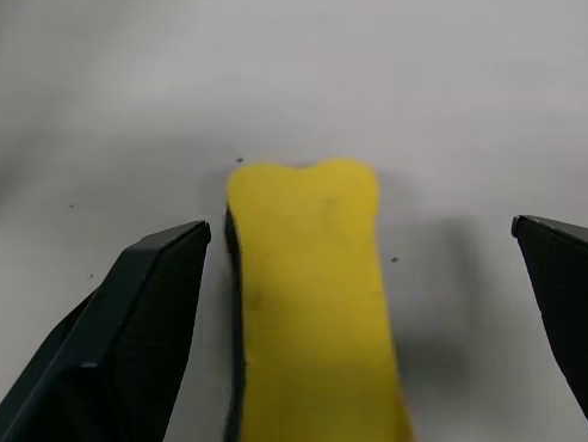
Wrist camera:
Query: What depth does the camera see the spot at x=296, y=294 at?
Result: The z-distance from the camera to the spot at x=296, y=294 is 9.5 cm.
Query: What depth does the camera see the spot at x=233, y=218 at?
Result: The z-distance from the camera to the spot at x=233, y=218 is 11.2 cm.
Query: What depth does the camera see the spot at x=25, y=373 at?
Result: The z-distance from the camera to the spot at x=25, y=373 is 6.0 cm.
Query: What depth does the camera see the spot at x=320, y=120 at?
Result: The z-distance from the camera to the spot at x=320, y=120 is 13.1 cm.
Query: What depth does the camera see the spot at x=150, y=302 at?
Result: The z-distance from the camera to the spot at x=150, y=302 is 7.1 cm.
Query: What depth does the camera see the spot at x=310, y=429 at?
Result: The z-distance from the camera to the spot at x=310, y=429 is 8.3 cm.
